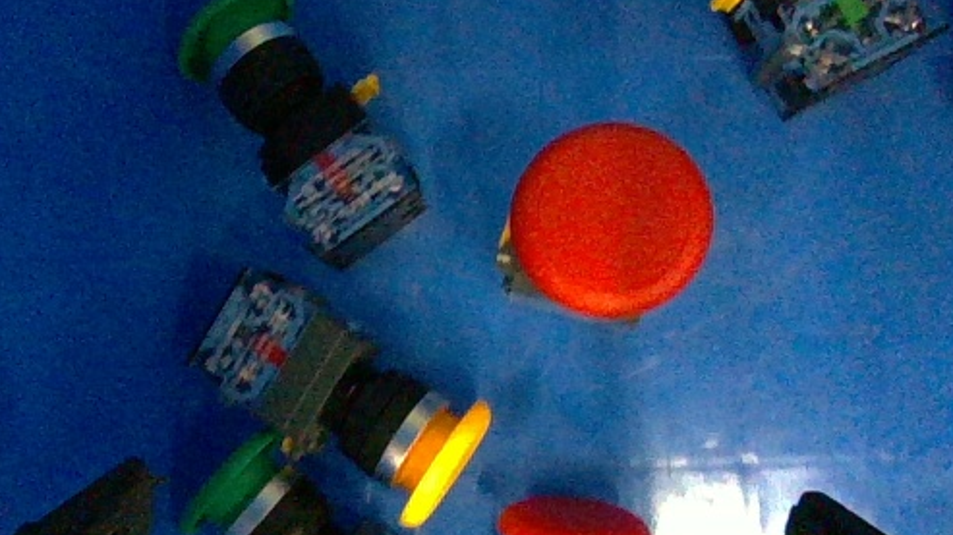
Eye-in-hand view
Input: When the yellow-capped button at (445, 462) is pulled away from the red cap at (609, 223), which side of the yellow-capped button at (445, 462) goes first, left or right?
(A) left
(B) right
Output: (A)
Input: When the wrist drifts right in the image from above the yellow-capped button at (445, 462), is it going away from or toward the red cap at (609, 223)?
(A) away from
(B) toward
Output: (B)
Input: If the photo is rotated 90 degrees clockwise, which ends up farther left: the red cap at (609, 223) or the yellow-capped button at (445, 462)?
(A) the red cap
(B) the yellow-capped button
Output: (B)
